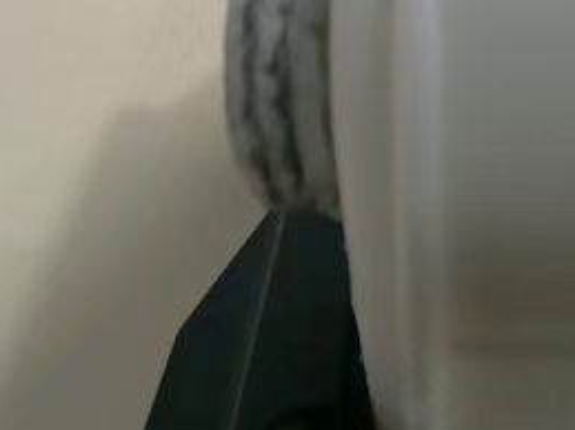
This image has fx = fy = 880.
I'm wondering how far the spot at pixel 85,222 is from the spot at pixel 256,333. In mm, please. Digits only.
255
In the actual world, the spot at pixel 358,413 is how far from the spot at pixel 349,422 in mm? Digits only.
1
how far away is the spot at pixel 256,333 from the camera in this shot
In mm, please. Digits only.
68
